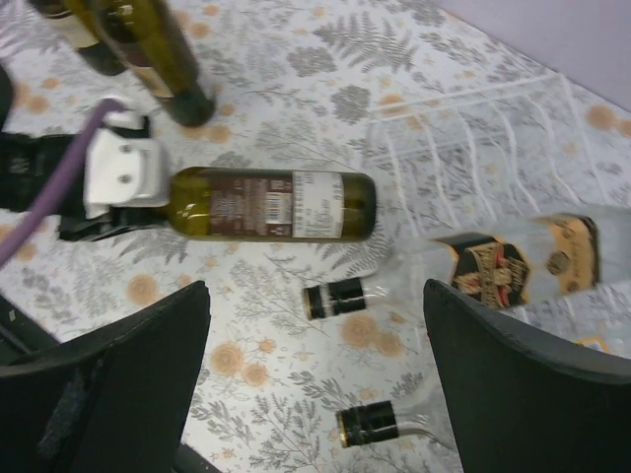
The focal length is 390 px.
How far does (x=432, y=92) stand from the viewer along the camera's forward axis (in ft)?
1.819

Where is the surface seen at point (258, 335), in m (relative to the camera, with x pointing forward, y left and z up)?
(0.495, 0.078, -0.122)

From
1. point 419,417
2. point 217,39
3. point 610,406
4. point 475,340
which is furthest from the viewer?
point 217,39

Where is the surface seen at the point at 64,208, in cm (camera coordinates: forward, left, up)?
(29.2, 19.5, 2.5)

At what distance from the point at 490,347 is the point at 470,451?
0.115ft

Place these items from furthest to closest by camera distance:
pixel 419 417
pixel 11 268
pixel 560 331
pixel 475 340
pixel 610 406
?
1. pixel 11 268
2. pixel 560 331
3. pixel 419 417
4. pixel 475 340
5. pixel 610 406

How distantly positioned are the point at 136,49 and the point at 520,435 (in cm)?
45.0

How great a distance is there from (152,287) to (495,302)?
416 millimetres

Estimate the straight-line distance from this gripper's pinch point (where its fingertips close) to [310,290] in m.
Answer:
0.178

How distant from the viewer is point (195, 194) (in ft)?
1.168

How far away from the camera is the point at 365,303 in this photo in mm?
320

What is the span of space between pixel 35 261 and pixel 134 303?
15.5 cm

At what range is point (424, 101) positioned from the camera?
55.2cm

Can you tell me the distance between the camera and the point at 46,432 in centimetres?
6.1

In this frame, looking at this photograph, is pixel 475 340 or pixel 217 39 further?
pixel 217 39

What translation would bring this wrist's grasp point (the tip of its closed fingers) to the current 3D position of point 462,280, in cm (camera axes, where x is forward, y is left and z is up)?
(15.0, -11.3, -1.1)

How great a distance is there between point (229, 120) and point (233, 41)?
0.429ft

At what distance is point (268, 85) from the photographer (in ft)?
1.852

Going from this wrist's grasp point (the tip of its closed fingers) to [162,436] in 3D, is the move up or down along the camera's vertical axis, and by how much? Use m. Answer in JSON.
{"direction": "down", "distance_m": 0.034}

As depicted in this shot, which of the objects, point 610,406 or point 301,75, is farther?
point 301,75

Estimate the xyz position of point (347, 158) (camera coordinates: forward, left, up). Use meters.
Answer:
(0.539, -0.039, 0.115)

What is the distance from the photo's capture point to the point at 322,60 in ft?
1.869

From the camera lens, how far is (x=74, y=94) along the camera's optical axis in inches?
22.49

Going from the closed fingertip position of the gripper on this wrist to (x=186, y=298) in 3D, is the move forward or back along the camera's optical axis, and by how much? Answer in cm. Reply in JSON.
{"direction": "back", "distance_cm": 2.6}

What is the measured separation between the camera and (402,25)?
1.895 feet

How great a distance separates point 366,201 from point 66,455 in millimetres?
327

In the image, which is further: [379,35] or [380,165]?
[379,35]
